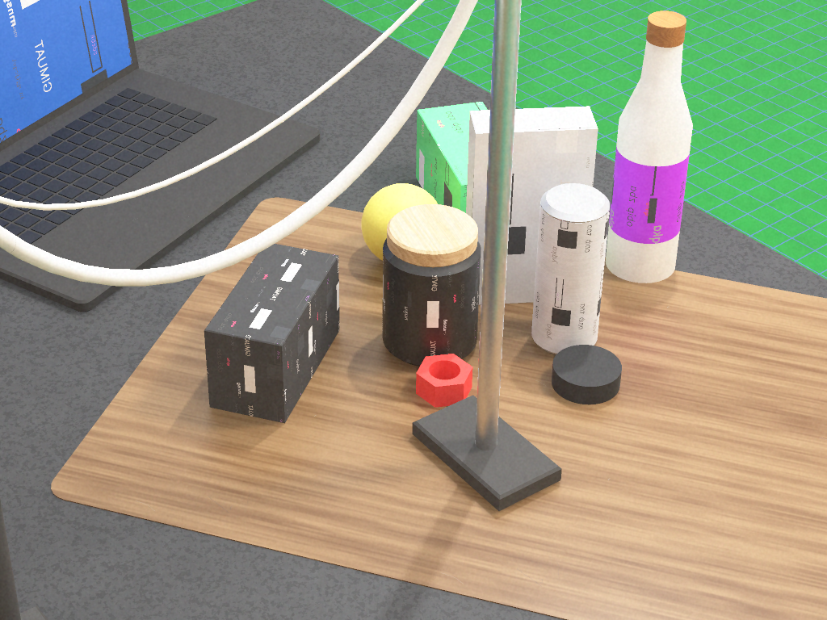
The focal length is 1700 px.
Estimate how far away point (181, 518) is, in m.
1.20
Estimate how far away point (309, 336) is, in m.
1.30
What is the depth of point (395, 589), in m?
1.15
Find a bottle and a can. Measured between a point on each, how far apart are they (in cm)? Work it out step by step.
Bottle: pixel (651, 161), depth ~ 137.3 cm
Can: pixel (569, 266), depth ~ 130.2 cm
Offset across the image ~ 11.3 cm
Depth offset = 137.3 - 130.2 = 7.1 cm
Straight-line distance = sqrt(offset across the image**2 + depth offset**2) = sqrt(11.3**2 + 7.1**2) = 13.3 cm
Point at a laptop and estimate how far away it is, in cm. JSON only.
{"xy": [113, 146], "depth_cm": 159.2}
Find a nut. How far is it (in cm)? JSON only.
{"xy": [443, 379], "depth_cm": 129.8}
